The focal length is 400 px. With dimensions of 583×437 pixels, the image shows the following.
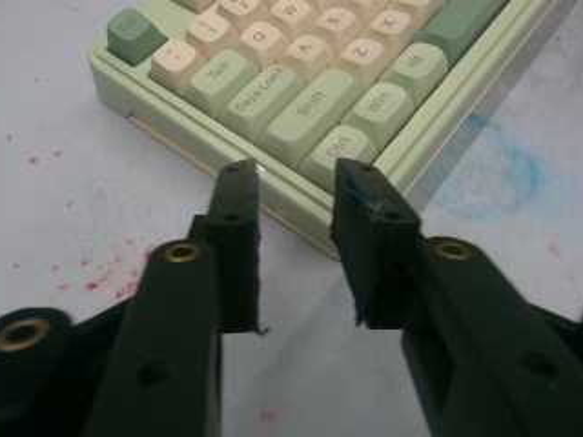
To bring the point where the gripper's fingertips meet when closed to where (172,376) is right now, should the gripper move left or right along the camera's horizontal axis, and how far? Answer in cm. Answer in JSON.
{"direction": "left", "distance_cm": 1.6}

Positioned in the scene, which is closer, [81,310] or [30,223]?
[81,310]

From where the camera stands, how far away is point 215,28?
0.510 ft

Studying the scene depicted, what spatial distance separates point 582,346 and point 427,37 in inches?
4.82

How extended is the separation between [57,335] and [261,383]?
0.079m

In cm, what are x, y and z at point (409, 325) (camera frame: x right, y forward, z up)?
(2.5, 8.5, -2.3)

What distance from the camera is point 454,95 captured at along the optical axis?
0.146 m

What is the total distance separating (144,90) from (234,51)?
3.9cm

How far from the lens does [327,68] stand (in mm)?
152

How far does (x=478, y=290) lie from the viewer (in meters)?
0.068

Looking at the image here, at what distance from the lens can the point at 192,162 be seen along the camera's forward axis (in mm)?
169

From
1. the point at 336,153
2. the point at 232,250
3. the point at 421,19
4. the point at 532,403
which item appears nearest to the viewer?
the point at 532,403

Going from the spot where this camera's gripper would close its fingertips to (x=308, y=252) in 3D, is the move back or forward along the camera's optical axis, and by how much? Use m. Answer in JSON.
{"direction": "forward", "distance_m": 0.037}

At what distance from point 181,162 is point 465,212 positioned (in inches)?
4.55

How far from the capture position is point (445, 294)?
0.068 m

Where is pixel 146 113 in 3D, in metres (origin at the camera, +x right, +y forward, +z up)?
(-0.061, 0.163, 0.044)

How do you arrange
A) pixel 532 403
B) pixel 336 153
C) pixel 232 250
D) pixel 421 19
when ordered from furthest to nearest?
1. pixel 421 19
2. pixel 336 153
3. pixel 232 250
4. pixel 532 403

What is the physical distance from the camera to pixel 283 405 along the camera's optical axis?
12.2 centimetres

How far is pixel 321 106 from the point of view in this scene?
0.448 feet

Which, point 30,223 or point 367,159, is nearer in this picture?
point 367,159

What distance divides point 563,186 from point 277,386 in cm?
12.4

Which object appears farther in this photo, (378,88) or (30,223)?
(30,223)

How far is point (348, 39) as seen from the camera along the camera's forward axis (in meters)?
0.155

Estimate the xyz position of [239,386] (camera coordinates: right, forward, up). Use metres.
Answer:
(-0.017, 0.125, -0.054)

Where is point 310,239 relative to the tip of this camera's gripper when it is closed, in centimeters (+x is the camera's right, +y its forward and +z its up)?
(0.6, 3.5, -1.2)

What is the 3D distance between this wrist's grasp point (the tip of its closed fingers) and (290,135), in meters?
0.033
